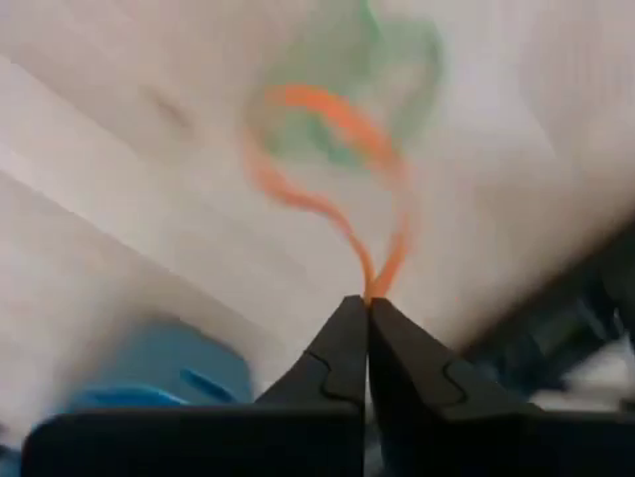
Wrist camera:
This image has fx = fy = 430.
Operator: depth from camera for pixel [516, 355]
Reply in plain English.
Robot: 26.3 cm.
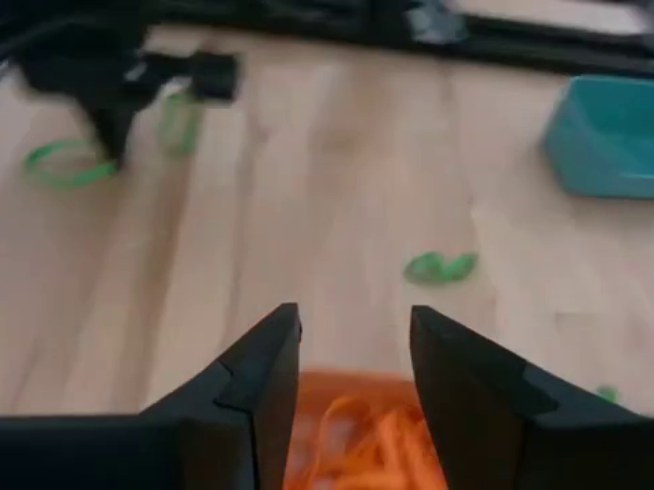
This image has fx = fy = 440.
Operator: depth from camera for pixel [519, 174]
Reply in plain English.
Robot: 41.8 cm.
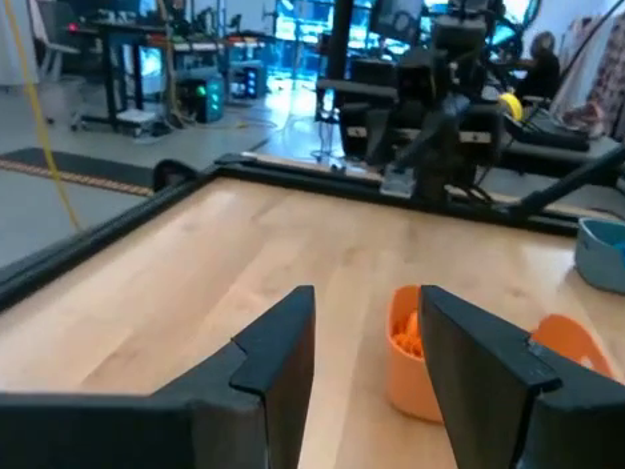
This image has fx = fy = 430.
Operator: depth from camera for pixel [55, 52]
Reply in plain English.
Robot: 432.2 cm.
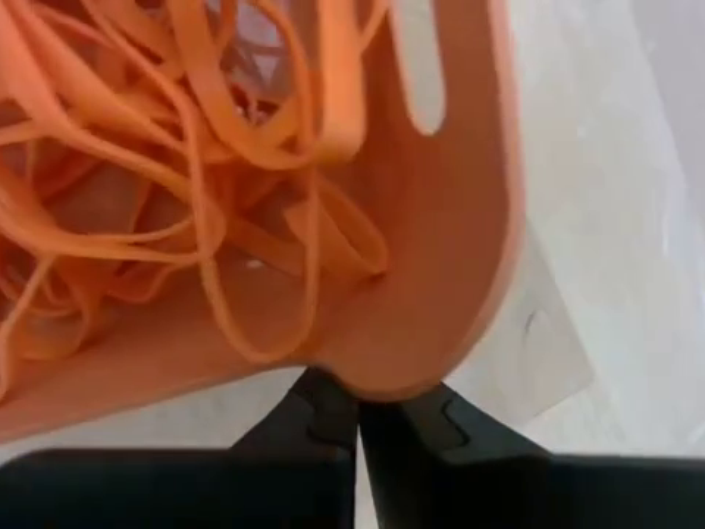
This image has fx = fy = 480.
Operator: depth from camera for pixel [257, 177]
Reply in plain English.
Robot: 9.1 cm.
